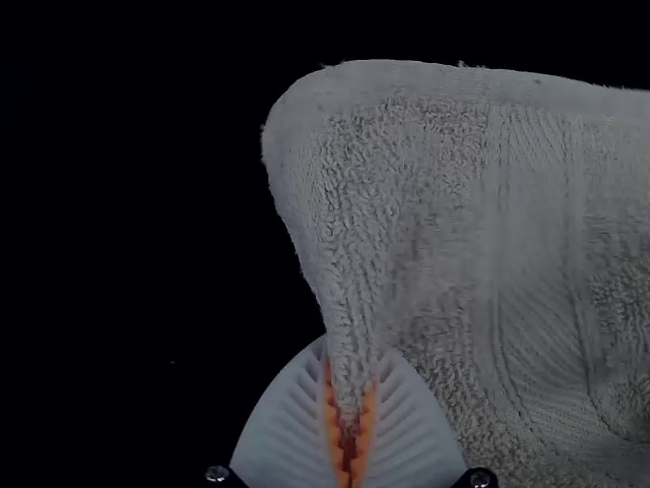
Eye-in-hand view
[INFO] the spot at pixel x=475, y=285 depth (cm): 16
